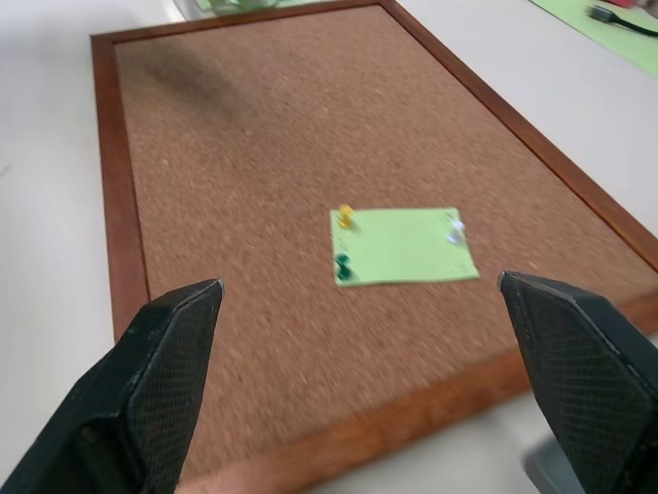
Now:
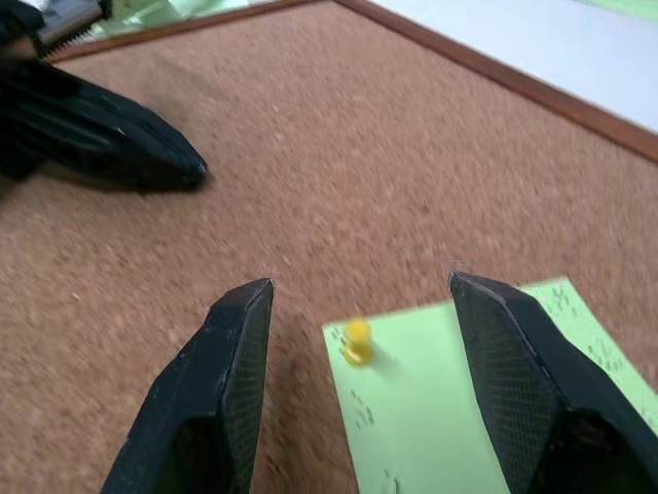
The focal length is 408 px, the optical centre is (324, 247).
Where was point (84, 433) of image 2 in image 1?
[221, 233]
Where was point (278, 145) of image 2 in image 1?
[323, 115]
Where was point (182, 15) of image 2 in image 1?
[269, 3]
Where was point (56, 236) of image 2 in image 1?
[198, 147]
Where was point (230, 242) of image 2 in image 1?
[291, 165]
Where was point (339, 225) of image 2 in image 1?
[349, 166]
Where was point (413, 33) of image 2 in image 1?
[430, 46]
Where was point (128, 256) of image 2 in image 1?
[237, 164]
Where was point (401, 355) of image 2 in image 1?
[364, 227]
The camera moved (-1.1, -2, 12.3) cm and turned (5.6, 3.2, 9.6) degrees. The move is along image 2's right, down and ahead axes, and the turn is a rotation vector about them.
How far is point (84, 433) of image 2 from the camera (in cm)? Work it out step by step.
Match in image 1: (221, 233)
Lens distortion: small
Corrected for the turn = (221, 233) rotated by (-5.6, -3.2, -9.6) degrees = (199, 293)
Parallax in y = 293 − 433 = -140 px
Pixels from centre = 293 − 247 = 46 px
Depth = (focal length × move down − pixels from centre × move ahead) / parallax = (408 × (-2) − 46 × 12.3) / (-140) = (-816 − 565.8) / (-140) = -1381.8 / (-140) = 9.9 cm
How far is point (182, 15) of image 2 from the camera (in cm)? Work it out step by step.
Match in image 1: (269, 3)
Lens distortion: small
Corrected for the turn = (269, 3) rotated by (-5.6, -3.2, -9.6) degrees = (214, 65)
Parallax in y = 65 − 15 = 50 px
Pixels from centre = 65 − 247 = -182 px
Depth = (focal length × move down − pixels from centre × move ahead) / parallax = (408 × (-2) − (-182) × 12.3) / 50 = (-816 − (-2238.6)) / 50 = 1422.6 / 50 = 28.5 cm
